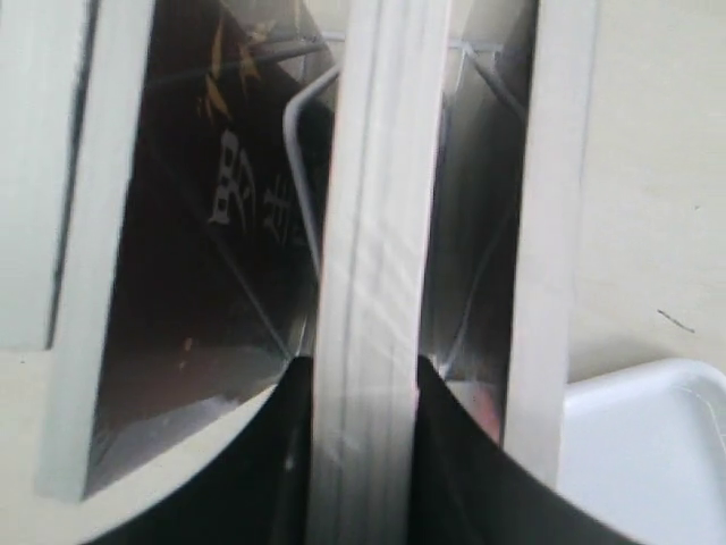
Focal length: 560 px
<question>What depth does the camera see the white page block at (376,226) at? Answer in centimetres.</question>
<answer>8.8 cm</answer>
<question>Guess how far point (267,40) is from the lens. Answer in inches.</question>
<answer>6.6 in</answer>
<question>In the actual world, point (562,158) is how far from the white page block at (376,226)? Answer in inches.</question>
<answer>1.4 in</answer>
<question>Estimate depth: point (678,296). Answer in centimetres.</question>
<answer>30.5 cm</answer>
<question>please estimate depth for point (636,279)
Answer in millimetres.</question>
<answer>307 mm</answer>
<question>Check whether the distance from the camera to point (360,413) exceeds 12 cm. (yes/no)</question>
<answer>No</answer>
